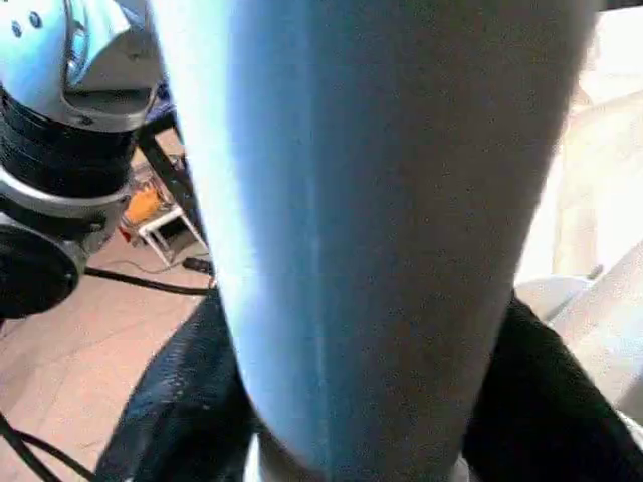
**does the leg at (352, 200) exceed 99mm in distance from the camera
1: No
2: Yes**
1

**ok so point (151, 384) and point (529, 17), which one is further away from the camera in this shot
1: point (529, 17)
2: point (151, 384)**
2

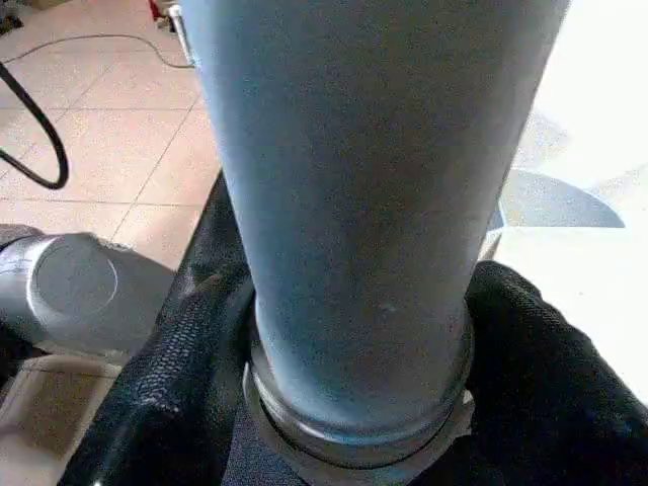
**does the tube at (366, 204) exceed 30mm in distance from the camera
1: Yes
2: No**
1

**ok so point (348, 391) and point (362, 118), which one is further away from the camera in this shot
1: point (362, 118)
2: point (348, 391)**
2

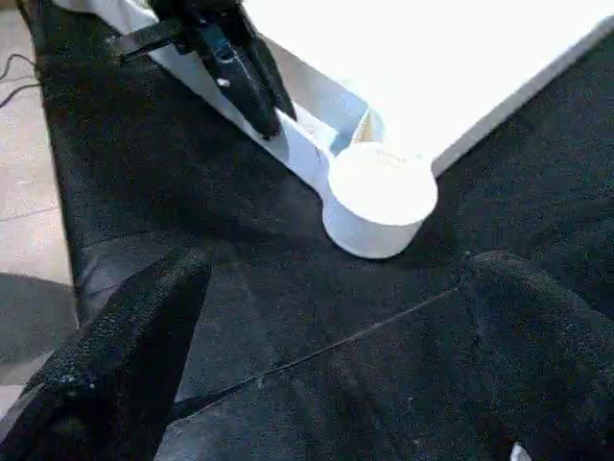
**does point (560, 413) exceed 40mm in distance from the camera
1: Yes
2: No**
1

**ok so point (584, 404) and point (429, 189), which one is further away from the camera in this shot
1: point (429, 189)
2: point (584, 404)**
1

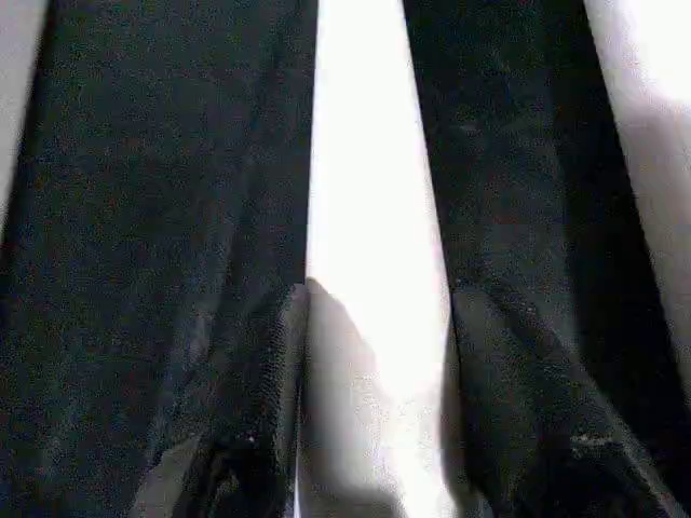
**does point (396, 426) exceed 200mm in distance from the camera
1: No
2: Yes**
1

